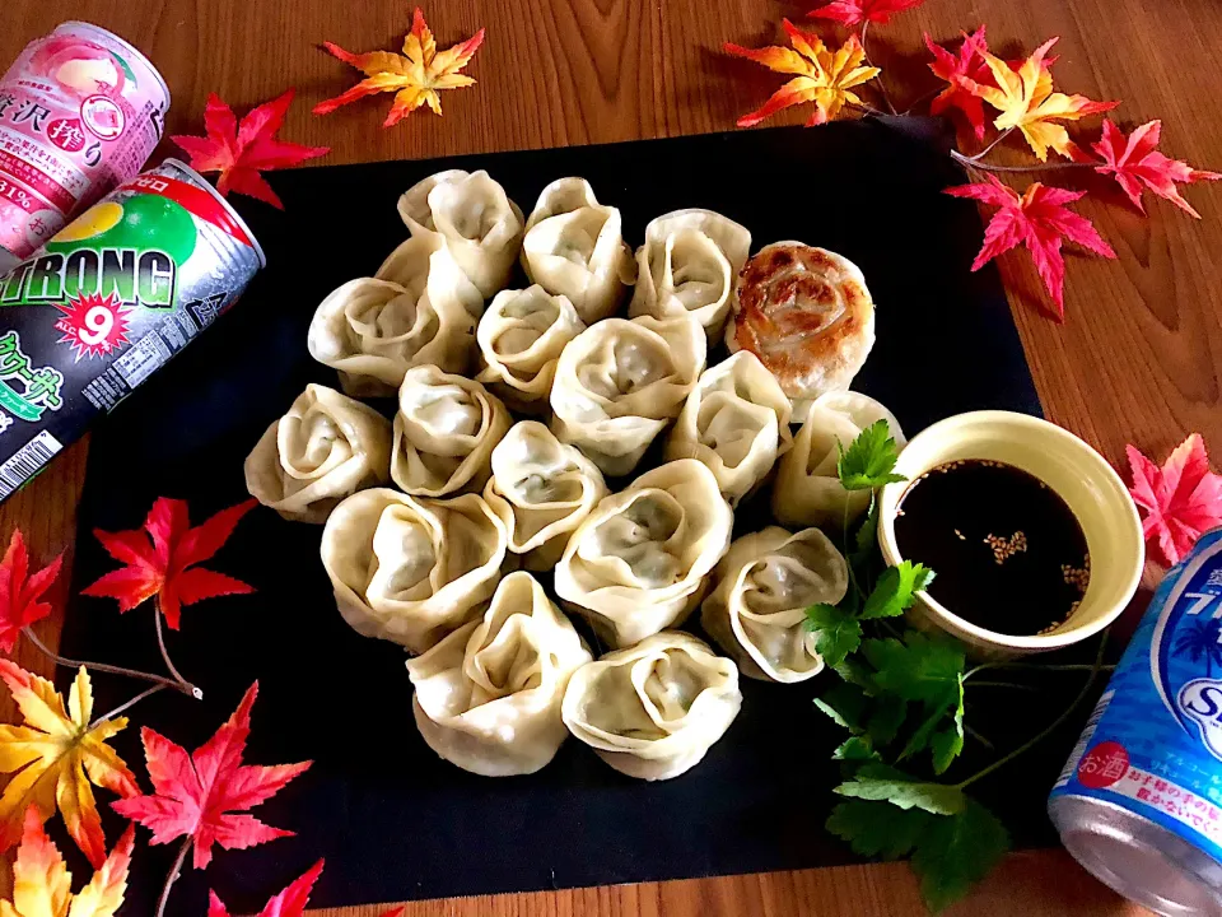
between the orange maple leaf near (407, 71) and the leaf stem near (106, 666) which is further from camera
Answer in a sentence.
The orange maple leaf is farther.
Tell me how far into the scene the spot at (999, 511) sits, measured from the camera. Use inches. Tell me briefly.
17.0 inches or so.
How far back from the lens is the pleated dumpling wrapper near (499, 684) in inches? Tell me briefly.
16.4 inches, roughly.
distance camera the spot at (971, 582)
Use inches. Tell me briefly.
16.6 inches.
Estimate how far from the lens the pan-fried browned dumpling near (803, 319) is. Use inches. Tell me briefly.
17.9 inches from the camera.
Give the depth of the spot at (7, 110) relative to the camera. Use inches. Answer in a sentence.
Its depth is about 19.3 inches.
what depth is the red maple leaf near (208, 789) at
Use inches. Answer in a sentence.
It's about 16.8 inches away.
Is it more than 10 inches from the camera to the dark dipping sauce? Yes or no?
Yes.
